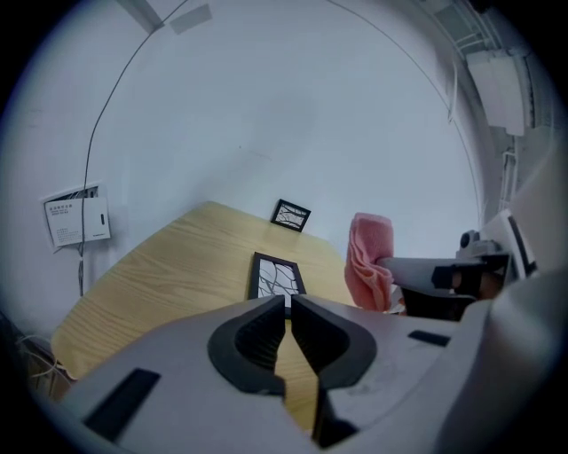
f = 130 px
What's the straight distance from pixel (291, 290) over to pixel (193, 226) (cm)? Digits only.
28.5
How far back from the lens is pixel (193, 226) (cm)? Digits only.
30.9
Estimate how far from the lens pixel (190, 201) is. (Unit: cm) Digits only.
50.5
